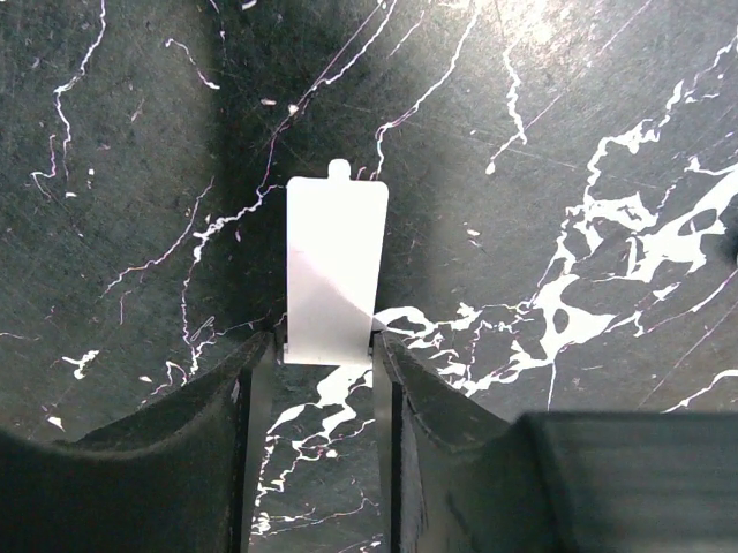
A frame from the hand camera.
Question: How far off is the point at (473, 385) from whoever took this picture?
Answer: 165 mm.

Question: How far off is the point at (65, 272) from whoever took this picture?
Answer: 132 mm.

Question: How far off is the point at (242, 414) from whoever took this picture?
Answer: 100 mm.

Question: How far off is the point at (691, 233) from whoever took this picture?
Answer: 133 mm.

